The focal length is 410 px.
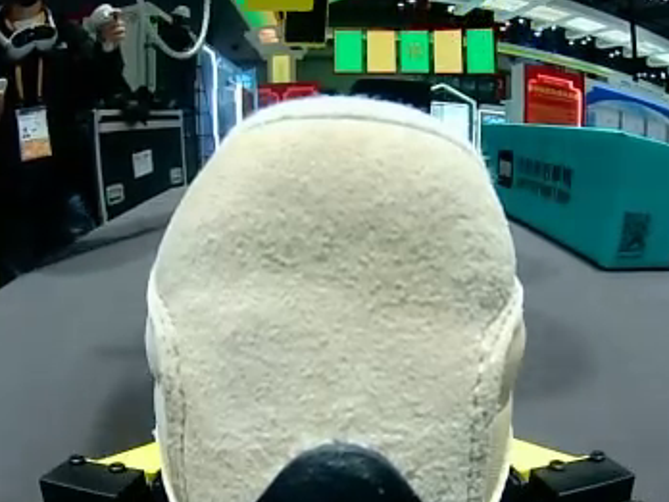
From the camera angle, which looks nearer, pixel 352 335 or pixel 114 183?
pixel 352 335

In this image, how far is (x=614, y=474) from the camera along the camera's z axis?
2.40 inches

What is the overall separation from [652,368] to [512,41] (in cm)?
796.7

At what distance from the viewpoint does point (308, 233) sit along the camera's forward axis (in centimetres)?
6.6

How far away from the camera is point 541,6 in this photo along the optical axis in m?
5.954

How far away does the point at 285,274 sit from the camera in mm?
66

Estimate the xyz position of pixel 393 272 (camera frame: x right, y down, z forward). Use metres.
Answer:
(0.009, 0.003, 0.065)

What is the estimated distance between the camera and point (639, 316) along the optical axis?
0.817 ft

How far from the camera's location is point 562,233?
424mm

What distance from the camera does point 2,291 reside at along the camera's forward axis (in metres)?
0.308

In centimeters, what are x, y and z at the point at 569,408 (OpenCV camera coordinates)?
(11.3, 7.3, 16.1)

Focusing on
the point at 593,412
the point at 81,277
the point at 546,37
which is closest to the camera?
the point at 593,412

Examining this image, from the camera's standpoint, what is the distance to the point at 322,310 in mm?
64

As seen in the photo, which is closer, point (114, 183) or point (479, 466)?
point (479, 466)

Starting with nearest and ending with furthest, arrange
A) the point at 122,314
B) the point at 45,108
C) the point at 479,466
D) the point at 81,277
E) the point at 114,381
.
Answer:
1. the point at 479,466
2. the point at 114,381
3. the point at 122,314
4. the point at 81,277
5. the point at 45,108

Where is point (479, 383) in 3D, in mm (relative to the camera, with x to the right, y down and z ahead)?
(24, 22, 62)

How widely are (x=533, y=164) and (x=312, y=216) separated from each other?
1.673ft

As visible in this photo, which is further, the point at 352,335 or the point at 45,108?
the point at 45,108

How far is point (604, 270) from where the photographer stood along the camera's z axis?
34.8cm

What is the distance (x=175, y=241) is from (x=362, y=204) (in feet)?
0.114

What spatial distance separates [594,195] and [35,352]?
0.503 meters

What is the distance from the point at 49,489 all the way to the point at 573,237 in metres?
0.479
